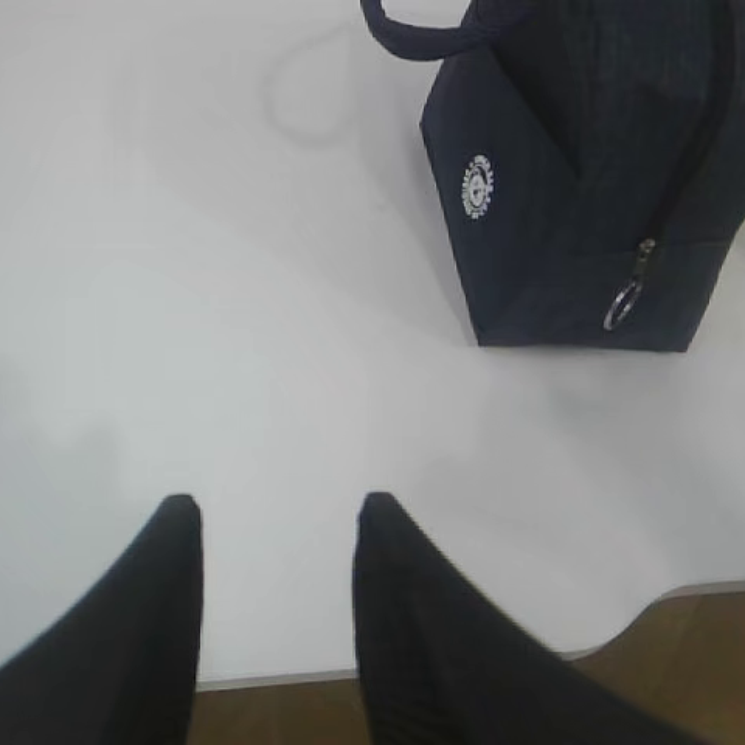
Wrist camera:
**Question:** If this photo were printed on thin paper and viewed through the back against a light, would the zipper at (724, 24) appear to the right or left of the small round white logo at (478, 177)?
**Answer:** left

**Question:** Should someone who says the zipper at (724, 24) appears right of the gripper in the wrist camera view be corrected?
**Answer:** no

**Question:** Suppose the image is a map with north at the bottom. Is the small round white logo at (478, 177) north of the zipper at (724, 24)?
**Answer:** yes

